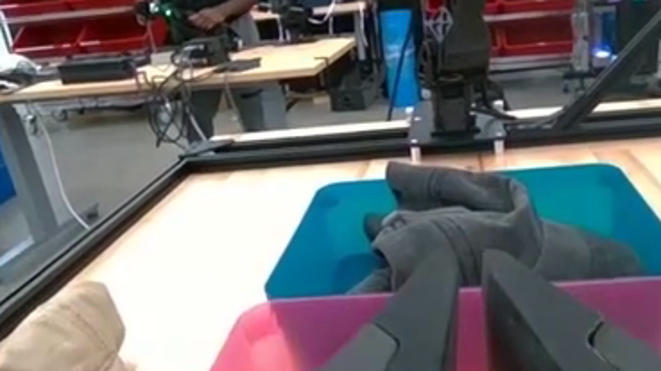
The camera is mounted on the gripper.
Compared with the jaws, the pink tray at x=289, y=334 is further to the left in the image.
Horizontal move in the image needed to bring the pink tray at x=289, y=334 to the cloth at x=479, y=226: right.
Looking at the image, the cloth at x=479, y=226 is positioned relative to the pink tray at x=289, y=334 in this vertical direction: up.
